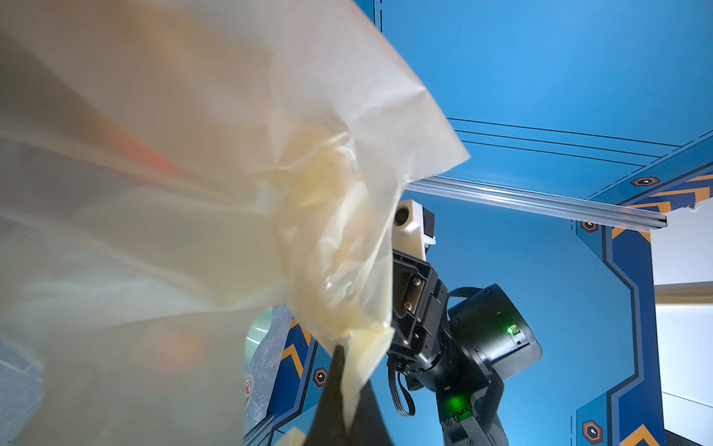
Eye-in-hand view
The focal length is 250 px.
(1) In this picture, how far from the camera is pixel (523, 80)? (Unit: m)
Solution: 0.444 metres
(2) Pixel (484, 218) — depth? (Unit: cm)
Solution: 78.2 centimetres
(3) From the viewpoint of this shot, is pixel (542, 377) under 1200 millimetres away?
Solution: yep
